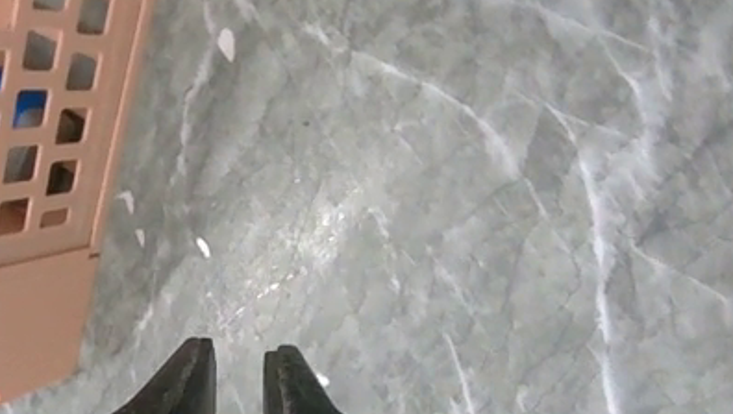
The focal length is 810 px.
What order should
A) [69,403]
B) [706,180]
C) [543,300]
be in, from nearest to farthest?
1. [706,180]
2. [543,300]
3. [69,403]

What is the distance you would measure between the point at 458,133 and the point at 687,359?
90 millimetres

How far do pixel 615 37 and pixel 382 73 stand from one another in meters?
0.069

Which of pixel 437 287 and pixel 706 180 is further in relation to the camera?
pixel 437 287

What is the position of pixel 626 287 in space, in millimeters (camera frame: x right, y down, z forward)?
(72, 23, 232)

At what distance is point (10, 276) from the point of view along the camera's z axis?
286 millimetres

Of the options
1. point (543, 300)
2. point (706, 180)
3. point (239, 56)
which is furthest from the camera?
point (239, 56)

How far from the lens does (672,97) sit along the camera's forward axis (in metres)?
0.221

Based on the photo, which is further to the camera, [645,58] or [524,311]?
[524,311]

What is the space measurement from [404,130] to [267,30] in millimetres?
60

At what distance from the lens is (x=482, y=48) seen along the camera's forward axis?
0.794 ft

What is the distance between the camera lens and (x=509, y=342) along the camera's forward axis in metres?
0.249

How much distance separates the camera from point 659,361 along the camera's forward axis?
0.755ft

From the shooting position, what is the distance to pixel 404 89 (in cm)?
25.5

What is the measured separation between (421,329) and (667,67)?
0.105m

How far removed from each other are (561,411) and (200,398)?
14.9 cm

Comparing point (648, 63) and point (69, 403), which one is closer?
point (648, 63)

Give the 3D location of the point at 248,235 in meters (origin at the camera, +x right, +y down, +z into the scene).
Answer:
(-0.043, 0.011, 0.289)

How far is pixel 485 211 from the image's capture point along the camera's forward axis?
248mm

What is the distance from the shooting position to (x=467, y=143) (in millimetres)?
248

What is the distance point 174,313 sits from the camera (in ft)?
1.020

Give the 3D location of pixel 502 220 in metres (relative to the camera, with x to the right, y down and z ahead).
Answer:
(0.040, 0.005, 0.246)

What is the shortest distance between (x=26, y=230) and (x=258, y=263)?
3.41 inches
